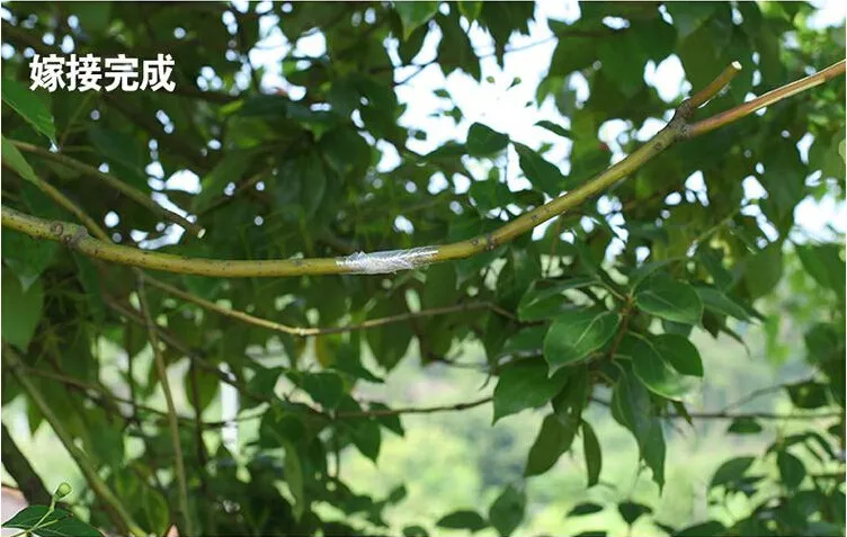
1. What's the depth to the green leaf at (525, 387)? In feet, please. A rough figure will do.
6 feet.
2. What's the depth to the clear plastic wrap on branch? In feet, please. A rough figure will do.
5 feet.
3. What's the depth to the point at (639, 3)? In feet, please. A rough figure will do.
7 feet.
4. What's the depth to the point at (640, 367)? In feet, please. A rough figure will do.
6 feet.
